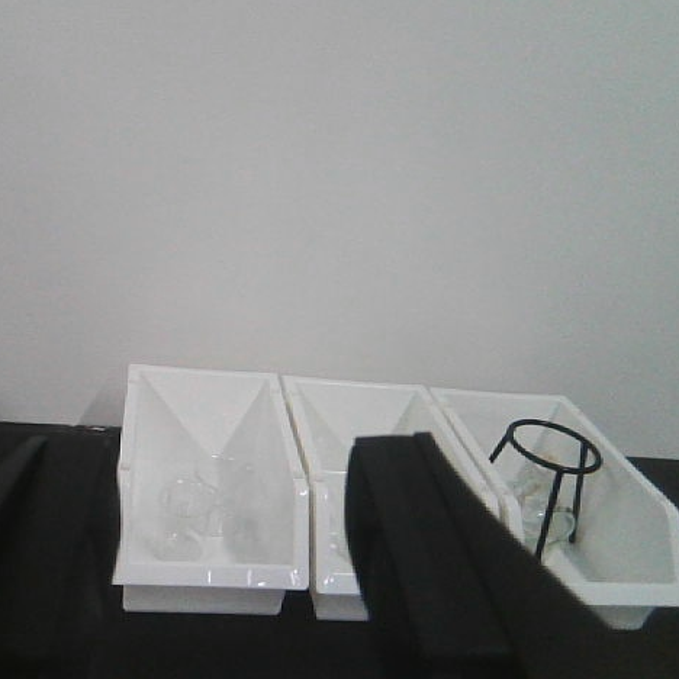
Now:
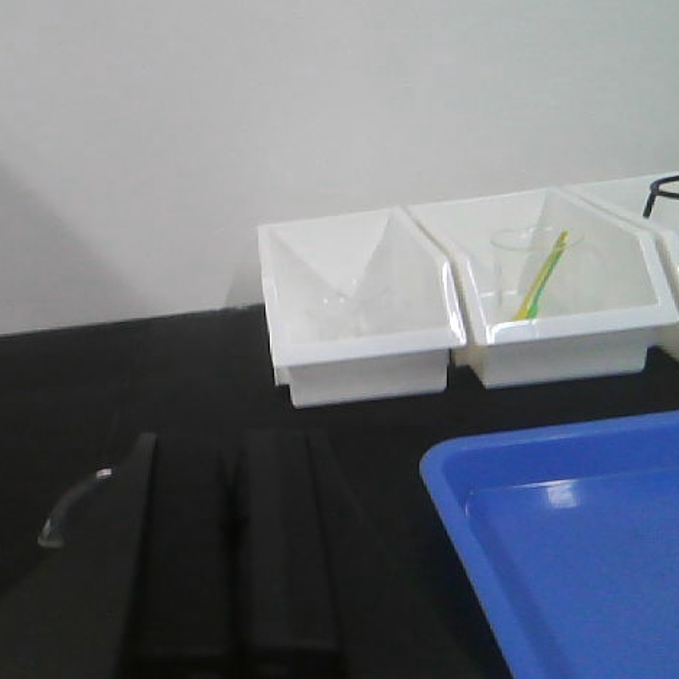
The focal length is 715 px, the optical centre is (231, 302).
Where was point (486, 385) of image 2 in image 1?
[318, 616]
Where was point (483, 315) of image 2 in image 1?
[329, 561]
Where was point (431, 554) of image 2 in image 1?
out of view
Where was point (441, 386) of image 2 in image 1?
[276, 611]
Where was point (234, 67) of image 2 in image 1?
[139, 198]
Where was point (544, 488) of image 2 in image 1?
out of view
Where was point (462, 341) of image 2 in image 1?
[302, 586]
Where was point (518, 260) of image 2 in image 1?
hidden
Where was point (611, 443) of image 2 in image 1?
out of view
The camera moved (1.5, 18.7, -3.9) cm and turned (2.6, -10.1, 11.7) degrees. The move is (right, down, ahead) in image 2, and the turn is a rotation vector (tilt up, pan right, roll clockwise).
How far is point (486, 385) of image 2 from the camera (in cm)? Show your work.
Match in image 1: (318, 616)
Lens distortion: small
Without the rotation = (318, 616) rotated by (-2.6, 10.1, -11.7) degrees = (524, 632)
Disparity in y = 632 - 385 = 247 px
Pixels from centre = 632 - 302 = 330 px
Depth = (focal length * move down - pixels from centre * move ahead) / disparity = (715 * 18.7 - 330 * (-3.9)) / 247 = (13370.5 - (-1287)) / 247 = 14657.5 / 247 = 59.3 cm
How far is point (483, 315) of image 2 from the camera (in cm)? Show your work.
Match in image 1: (329, 561)
Lens distortion: small
Without the rotation = (329, 561) rotated by (-2.6, 10.1, -11.7) degrees = (523, 571)
Disparity in y = 571 - 315 = 256 px
Pixels from centre = 571 - 302 = 269 px
Depth = (focal length * move down - pixels from centre * move ahead) / disparity = (715 * 18.7 - 269 * (-3.9)) / 256 = (13370.5 - (-1049.1)) / 256 = 14419.6 / 256 = 56.3 cm
